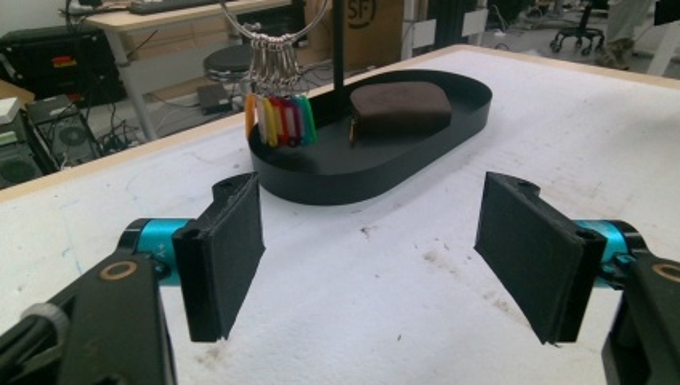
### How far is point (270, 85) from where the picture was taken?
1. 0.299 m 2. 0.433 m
1. 0.299 m

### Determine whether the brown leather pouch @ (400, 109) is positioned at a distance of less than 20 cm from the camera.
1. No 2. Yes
1. No

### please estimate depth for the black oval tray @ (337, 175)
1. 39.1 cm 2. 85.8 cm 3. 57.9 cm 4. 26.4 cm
4. 26.4 cm

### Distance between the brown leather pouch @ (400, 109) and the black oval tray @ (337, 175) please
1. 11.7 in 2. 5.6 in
2. 5.6 in

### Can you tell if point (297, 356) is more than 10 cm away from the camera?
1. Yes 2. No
1. Yes

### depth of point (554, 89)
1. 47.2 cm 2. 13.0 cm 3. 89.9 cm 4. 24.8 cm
1. 47.2 cm

